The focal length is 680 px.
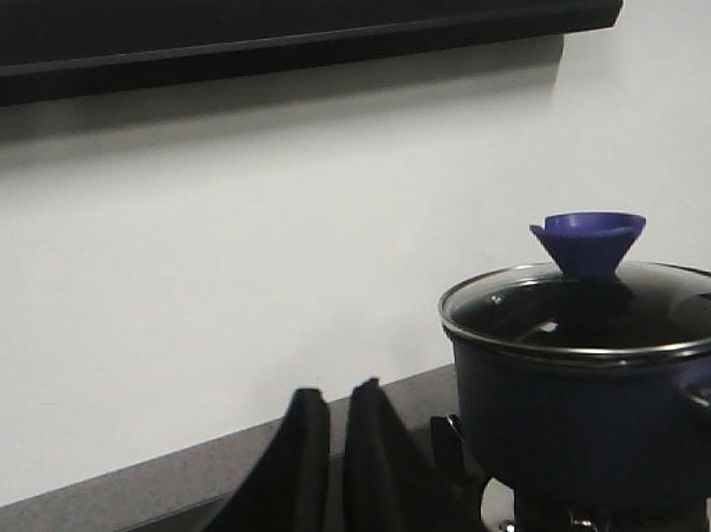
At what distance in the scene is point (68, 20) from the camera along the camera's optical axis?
0.470 m

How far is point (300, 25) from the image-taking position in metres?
0.528

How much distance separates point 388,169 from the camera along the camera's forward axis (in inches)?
24.94

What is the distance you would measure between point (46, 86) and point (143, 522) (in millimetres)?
308

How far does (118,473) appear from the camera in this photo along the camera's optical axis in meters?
0.552

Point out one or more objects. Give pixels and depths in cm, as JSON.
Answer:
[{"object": "pot", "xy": [606, 401], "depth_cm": 31.8}, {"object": "blue funnel-shaped knob", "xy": [588, 240], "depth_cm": 36.0}]

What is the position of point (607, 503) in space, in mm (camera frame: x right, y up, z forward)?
(121, -114, 340)

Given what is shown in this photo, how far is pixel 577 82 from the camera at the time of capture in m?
0.701

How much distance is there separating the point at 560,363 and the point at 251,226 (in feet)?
1.107

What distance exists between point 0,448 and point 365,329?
322 millimetres

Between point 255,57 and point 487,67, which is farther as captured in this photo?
point 487,67

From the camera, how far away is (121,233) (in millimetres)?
547

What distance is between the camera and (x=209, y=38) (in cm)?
50.2

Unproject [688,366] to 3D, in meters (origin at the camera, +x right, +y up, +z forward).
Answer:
(0.148, -0.045, 0.313)

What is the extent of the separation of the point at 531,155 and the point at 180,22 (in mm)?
373

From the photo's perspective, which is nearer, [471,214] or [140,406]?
[140,406]

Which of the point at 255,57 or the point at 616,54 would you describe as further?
the point at 616,54

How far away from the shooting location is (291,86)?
1.902 feet
